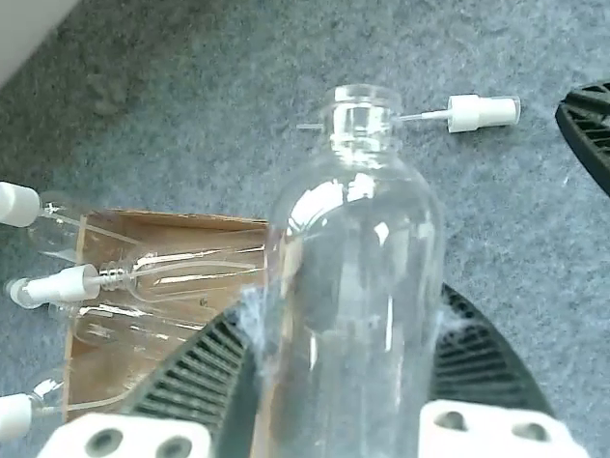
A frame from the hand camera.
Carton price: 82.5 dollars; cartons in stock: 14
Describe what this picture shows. A black-fingered gripper holds a clear, open bottle over a grey-blue carpet, with a loose white spray nozzle nearby and a cardboard box of clear spray bottles to the left.
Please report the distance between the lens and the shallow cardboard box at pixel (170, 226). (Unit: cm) I'd estimate 33.6 cm.
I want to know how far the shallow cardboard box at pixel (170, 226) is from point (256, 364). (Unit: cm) 24.9 cm
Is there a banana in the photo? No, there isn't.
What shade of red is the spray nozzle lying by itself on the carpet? It's white, not red.
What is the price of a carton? A carton costs 82.5 dollars.
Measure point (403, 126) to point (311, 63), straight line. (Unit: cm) Straight line: 8.4 cm.
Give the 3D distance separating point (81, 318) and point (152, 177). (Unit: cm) About 11.8 cm, straight-line.
